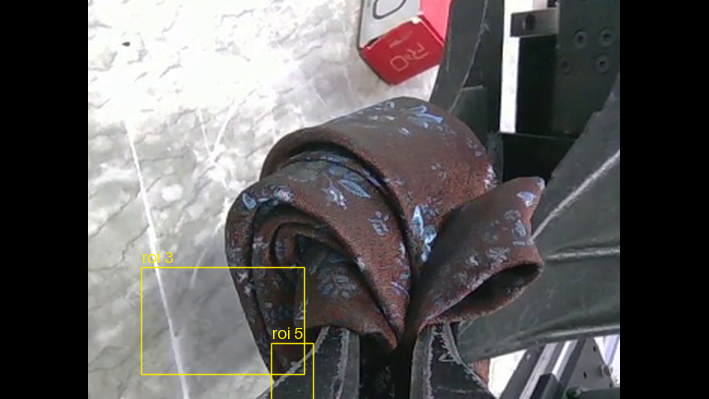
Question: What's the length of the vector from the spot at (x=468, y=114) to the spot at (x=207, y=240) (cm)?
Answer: 12.1 centimetres

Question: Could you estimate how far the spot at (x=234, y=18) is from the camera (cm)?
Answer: 30.8 centimetres

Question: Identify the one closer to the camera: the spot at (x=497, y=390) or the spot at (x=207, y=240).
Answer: The spot at (x=207, y=240)

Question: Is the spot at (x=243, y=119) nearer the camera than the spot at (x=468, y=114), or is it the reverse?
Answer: The spot at (x=468, y=114)

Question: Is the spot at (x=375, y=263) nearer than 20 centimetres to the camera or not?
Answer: Yes

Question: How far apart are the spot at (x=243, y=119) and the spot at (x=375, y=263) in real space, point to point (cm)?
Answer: 18.6 centimetres

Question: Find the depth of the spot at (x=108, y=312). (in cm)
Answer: 21.3 centimetres

